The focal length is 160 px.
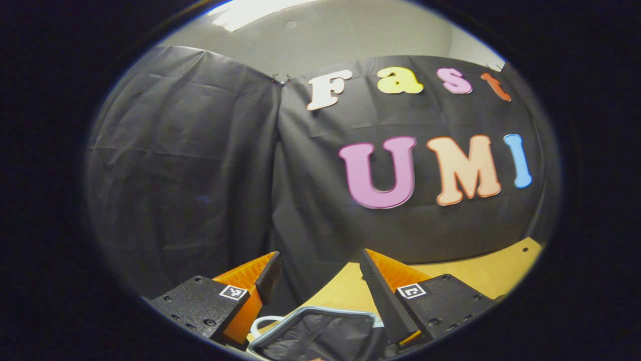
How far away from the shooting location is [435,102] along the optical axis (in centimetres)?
46.1

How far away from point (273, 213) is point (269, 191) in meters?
0.14

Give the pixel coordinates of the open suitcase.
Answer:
(320,333)

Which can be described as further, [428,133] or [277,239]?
[277,239]

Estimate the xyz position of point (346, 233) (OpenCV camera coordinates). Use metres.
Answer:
(0.121, 0.263, 0.684)

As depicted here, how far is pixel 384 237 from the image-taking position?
603 millimetres

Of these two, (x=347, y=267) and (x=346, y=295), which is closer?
(x=346, y=295)

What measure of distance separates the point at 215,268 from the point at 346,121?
1014mm

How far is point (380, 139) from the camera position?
598 millimetres

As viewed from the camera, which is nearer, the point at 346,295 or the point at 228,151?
the point at 346,295

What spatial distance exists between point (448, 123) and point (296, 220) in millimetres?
896

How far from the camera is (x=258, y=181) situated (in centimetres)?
80.5

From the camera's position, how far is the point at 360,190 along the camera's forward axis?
0.64 metres

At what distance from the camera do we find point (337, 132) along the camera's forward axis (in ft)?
2.27

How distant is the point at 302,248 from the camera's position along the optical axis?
810 mm

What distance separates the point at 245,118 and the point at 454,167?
3.303 feet

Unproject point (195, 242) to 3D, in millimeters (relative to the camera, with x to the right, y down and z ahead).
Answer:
(-554, 305, 507)

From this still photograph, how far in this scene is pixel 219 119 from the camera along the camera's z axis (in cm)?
61.9
